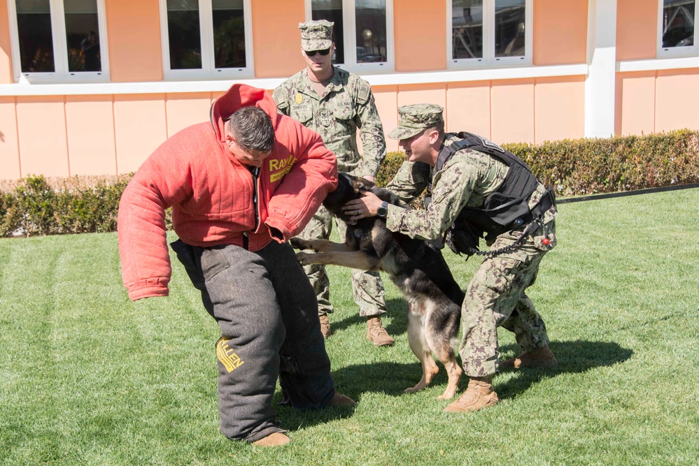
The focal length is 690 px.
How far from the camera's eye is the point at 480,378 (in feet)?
14.4

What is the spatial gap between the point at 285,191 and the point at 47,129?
922 centimetres

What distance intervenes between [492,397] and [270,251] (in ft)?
5.69

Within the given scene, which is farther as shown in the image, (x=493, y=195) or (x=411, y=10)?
(x=411, y=10)

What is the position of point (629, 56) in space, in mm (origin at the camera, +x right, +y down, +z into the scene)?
(5192, -3284, 12734)

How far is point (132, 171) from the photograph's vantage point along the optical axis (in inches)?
465

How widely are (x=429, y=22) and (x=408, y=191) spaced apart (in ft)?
26.3

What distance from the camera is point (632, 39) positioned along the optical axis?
500 inches

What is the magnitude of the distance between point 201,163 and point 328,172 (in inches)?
34.3

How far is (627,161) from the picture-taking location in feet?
39.1

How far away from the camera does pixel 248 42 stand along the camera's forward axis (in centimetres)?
1208

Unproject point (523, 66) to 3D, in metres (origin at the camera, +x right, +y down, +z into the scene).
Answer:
(3.23, -3.10, 12.71)

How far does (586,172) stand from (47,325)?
9063mm

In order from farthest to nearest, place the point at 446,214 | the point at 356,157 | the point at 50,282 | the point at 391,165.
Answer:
the point at 391,165
the point at 50,282
the point at 356,157
the point at 446,214

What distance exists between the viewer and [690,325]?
566 centimetres

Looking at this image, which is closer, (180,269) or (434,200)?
(434,200)

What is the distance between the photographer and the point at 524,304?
4969mm

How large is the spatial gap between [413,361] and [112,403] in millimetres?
2298

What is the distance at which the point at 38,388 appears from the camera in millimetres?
4852

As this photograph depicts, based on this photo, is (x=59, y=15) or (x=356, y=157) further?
(x=59, y=15)

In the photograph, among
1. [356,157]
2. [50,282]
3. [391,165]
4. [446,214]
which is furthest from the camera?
[391,165]

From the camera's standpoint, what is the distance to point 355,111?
6.05m

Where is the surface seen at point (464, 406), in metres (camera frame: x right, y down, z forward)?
(0.73, 1.11, 4.39)
